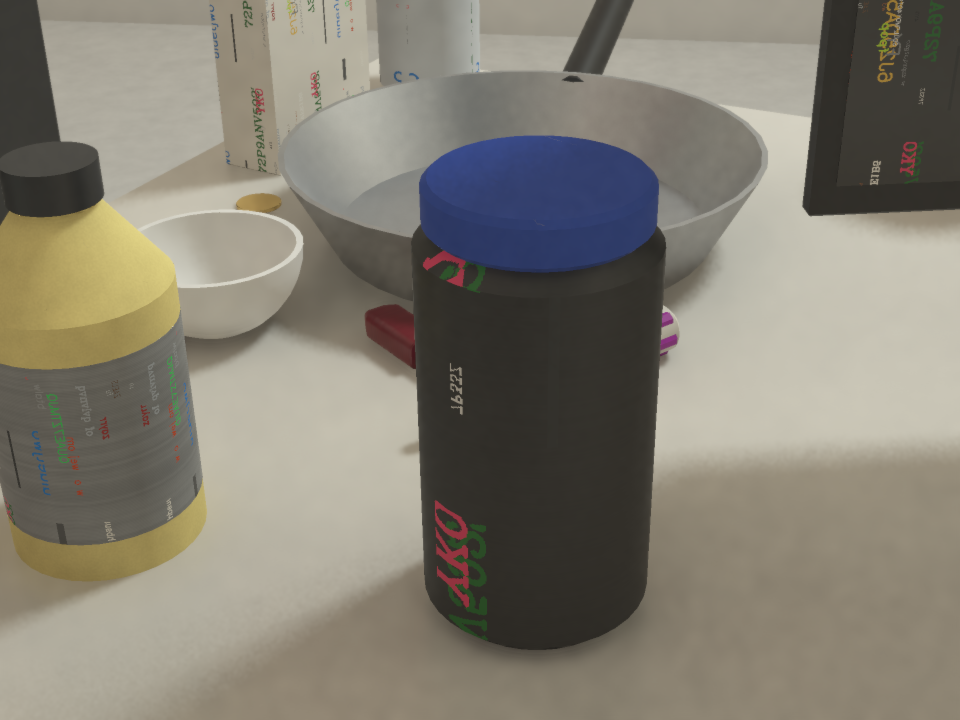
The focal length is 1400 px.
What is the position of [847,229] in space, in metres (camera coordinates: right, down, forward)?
(0.186, -0.066, 0.706)

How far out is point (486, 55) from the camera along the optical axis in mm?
3998

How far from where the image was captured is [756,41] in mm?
4072

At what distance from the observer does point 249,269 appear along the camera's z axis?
645 mm

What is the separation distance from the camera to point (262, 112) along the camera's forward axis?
0.765 m

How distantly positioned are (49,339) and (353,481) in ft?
0.445

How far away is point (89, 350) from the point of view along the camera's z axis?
1.394ft

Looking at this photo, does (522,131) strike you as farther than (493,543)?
Yes

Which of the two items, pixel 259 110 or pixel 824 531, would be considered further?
pixel 259 110

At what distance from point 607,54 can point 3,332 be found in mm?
488

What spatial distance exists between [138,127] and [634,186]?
330.0 centimetres

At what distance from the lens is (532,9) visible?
4.126m

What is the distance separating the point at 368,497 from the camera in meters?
0.506

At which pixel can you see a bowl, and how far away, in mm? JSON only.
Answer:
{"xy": [226, 259], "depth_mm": 648}

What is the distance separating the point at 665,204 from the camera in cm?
72.7

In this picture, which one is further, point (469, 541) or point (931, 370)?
point (931, 370)

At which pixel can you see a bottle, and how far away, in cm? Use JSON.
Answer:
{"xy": [90, 378], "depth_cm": 42.9}

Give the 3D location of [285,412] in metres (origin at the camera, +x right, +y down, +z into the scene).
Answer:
(-0.078, 0.021, 0.558)

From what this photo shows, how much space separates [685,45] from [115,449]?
3803 mm
